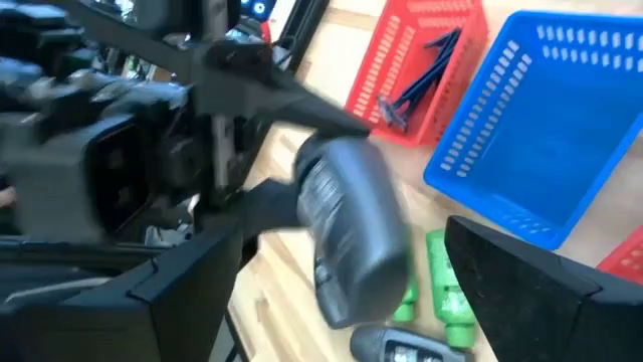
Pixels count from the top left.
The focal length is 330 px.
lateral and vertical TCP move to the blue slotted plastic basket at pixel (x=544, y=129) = right: 0.176m; up: 0.000m
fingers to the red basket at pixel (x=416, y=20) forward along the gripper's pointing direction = 0.314m
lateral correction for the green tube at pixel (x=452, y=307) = right
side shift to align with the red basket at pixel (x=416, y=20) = right: 0.099m
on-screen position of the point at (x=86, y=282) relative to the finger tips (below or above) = below
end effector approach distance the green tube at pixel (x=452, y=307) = 0.123m
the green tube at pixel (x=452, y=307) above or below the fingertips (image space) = below
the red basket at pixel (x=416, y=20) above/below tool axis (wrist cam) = up: 0.095m
